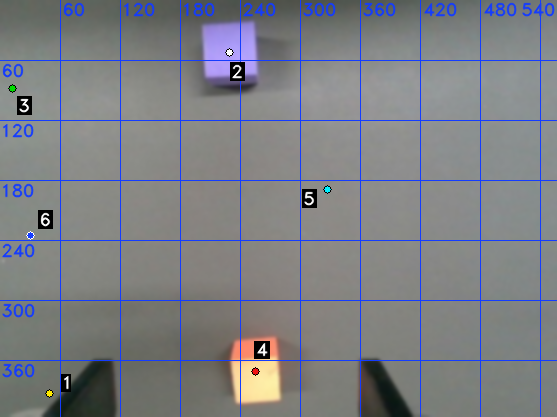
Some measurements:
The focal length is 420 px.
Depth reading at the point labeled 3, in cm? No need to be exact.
54
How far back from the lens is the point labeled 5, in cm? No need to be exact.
56
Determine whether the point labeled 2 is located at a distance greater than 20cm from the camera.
yes
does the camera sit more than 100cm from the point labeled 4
no
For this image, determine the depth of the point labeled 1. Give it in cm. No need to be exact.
59
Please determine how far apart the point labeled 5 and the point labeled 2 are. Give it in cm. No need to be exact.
21
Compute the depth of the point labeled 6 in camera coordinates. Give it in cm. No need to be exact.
56
